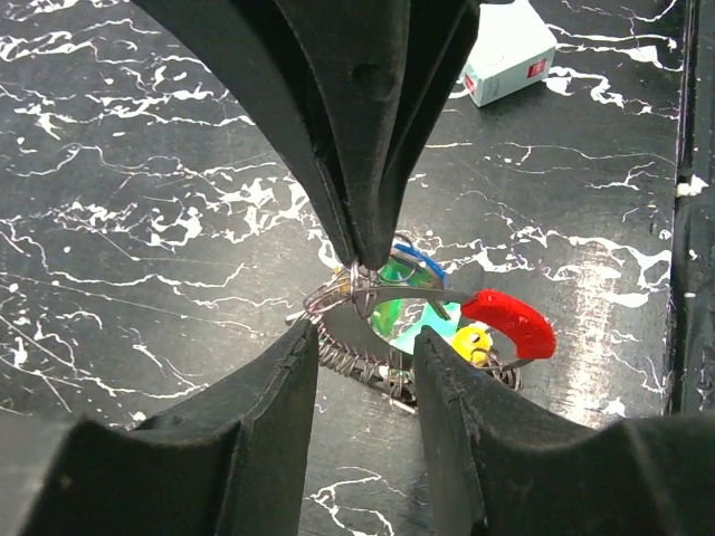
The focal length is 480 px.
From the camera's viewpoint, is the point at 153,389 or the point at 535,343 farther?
the point at 153,389

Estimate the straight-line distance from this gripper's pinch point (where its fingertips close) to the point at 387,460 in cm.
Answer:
15.6

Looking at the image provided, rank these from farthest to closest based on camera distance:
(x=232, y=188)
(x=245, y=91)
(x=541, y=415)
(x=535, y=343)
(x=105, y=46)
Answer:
(x=105, y=46)
(x=232, y=188)
(x=535, y=343)
(x=245, y=91)
(x=541, y=415)

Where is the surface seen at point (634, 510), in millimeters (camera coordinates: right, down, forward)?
(18, 16, 30)

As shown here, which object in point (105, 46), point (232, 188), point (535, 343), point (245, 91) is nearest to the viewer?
point (245, 91)

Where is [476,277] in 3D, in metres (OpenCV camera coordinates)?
(0.074, 0.006, 0.299)

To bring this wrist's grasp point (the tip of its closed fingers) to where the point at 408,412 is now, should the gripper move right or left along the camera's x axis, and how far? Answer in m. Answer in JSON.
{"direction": "right", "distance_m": 0.028}

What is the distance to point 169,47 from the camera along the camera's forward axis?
418 mm

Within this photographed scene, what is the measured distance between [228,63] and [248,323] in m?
0.24

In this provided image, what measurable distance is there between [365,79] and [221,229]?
27.8 centimetres

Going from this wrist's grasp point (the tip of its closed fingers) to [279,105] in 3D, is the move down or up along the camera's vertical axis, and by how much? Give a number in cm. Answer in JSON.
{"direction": "up", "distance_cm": 5.2}

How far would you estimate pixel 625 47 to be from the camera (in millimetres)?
332

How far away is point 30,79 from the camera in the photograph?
0.44m

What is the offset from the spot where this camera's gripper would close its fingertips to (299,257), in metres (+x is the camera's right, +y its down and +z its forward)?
(-0.040, -0.026, 0.179)

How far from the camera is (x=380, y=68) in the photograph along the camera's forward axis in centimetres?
8.4

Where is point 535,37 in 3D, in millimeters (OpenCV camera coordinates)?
(116, -150, 310)

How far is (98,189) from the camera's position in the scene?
0.38m

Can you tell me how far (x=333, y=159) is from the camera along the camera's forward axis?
0.375 ft

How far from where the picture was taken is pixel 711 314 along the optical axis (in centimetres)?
26.8

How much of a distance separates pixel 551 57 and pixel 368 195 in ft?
0.86

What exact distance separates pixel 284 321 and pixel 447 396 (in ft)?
0.78

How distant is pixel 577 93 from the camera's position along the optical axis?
1.074 ft

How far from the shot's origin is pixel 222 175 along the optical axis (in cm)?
36.3

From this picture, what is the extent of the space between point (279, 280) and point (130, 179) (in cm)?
15.6

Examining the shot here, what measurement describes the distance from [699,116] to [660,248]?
0.325 ft

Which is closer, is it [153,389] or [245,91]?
[245,91]

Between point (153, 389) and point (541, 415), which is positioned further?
point (153, 389)
